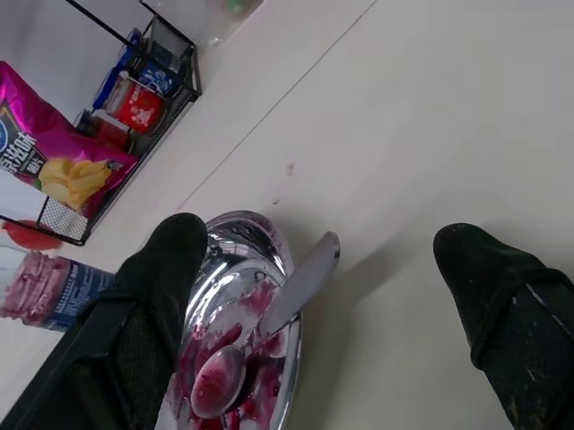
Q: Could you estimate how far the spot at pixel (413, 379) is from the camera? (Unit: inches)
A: I'd say 4.1in.
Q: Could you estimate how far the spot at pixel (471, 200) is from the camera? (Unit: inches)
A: I'd say 4.6in.
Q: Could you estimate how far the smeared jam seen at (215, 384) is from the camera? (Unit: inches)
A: I'd say 6.5in.
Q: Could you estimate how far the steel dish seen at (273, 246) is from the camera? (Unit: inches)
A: I'd say 5.9in.
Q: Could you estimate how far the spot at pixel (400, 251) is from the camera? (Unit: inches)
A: I'd say 5.0in.
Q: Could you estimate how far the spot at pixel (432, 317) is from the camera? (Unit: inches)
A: I'd say 4.3in.
